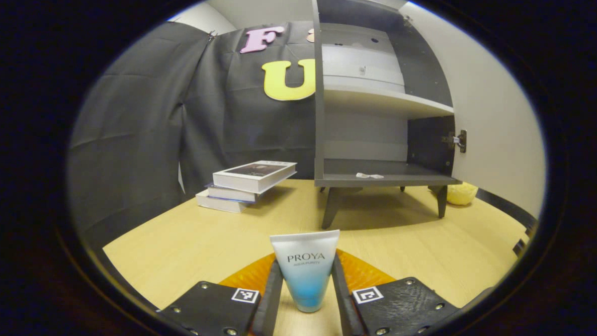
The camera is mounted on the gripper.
the point at (312,87) z distance from camera (millimetres): 715
depth gap the point at (230,189) vs the point at (214,279) (millimetres): 248
nearer the camera, the point at (197,229) or the point at (223,275): point at (223,275)
